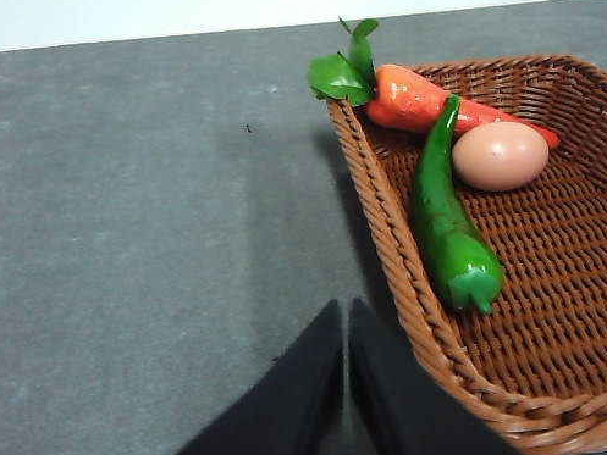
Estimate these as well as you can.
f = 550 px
Which one is farther, camera-wise: the egg or the basket?
Probably the egg.

Which of the carrot near (408, 101) or the green pepper is the shorter distance from the camera?
Going with the green pepper.

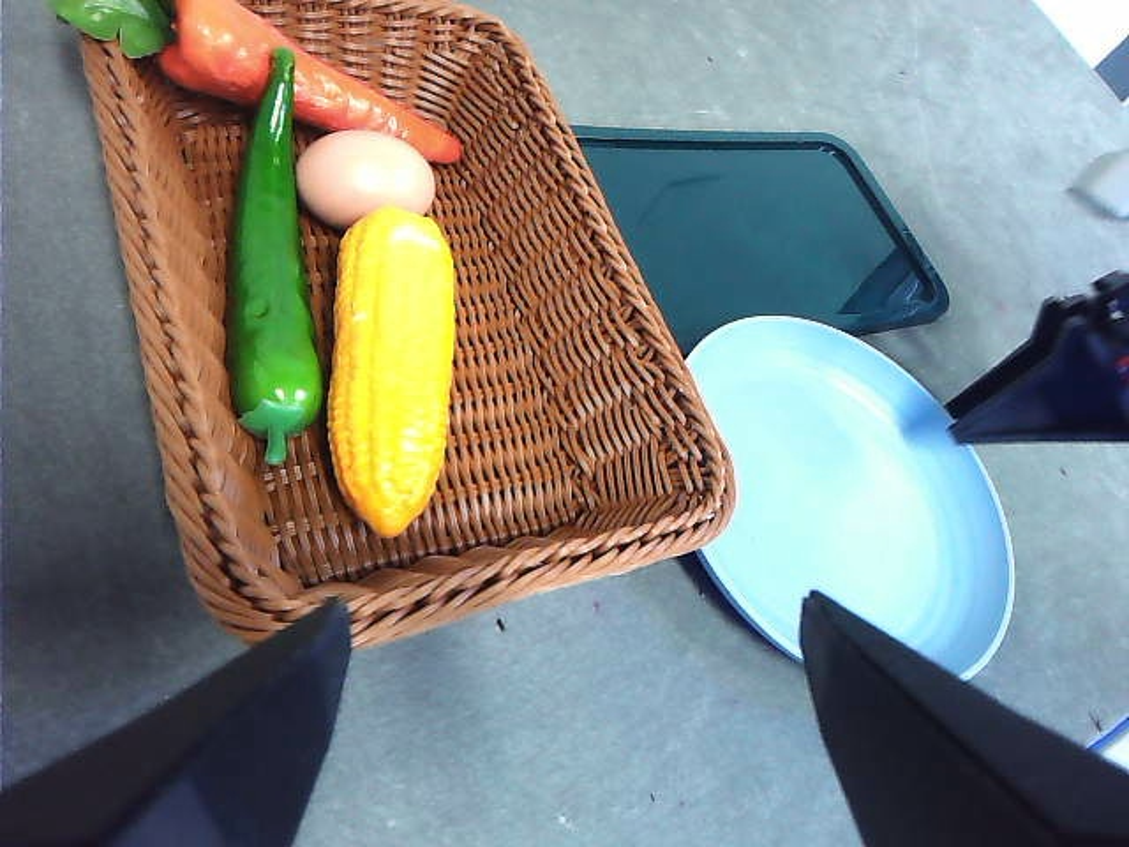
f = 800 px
Which one is farther, camera-wise: the basket or the green pepper?
Probably the basket.

Which of the plate near (865, 507) or the yellow corn is the shorter distance from the camera?
Going with the yellow corn.

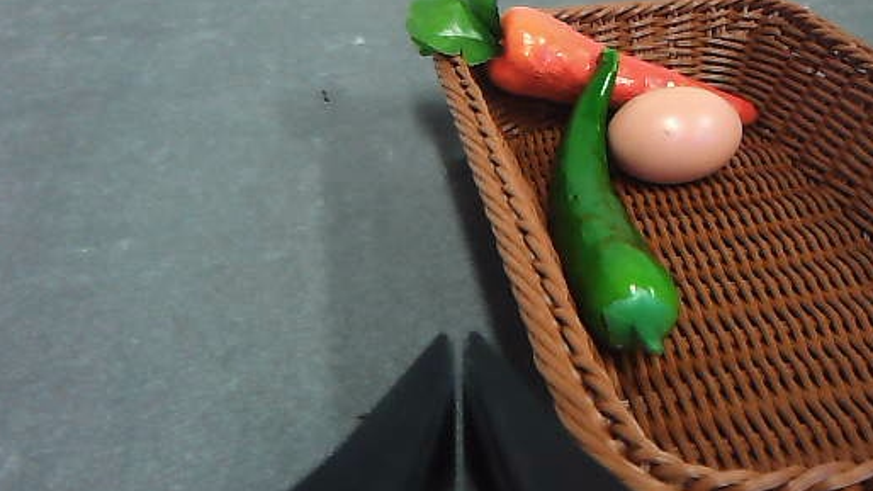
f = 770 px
Which one is farther, camera-wise: the egg or the green pepper?
Probably the egg.

Which of the basket or the carrot near (546, 58) is the shorter distance from the camera?
Going with the basket.

